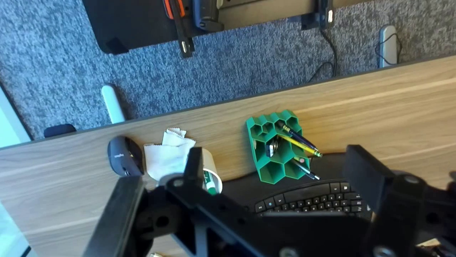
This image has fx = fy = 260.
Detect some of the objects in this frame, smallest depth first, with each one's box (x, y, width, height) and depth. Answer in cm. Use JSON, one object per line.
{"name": "black pen", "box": [277, 120, 41, 31], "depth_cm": 52.0}
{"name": "green honeycomb pen holder", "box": [246, 110, 64, 74], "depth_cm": 54.7}
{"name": "black computer mouse", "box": [108, 136, 36, 40], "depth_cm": 55.5}
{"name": "white cloth", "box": [144, 128, 52, 53], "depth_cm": 59.7}
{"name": "black ergonomic keyboard", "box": [222, 153, 150, 67], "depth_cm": 63.1}

